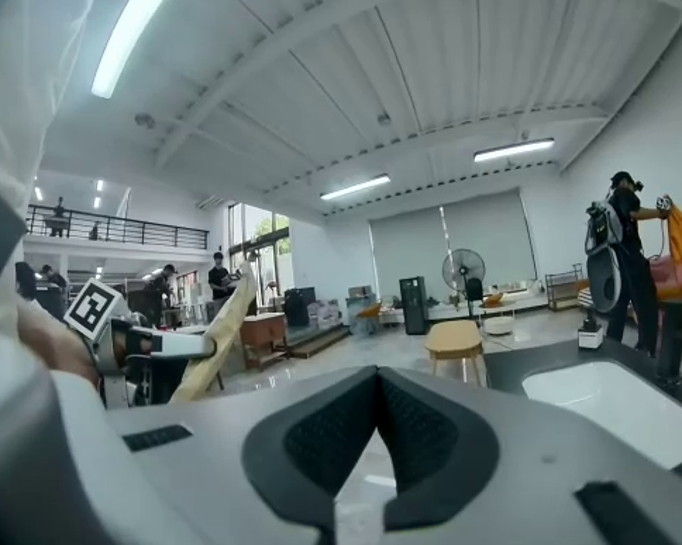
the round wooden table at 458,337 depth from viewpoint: 6 ft
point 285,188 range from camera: 12 ft
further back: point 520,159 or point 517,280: Point 517,280
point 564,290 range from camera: 9 ft
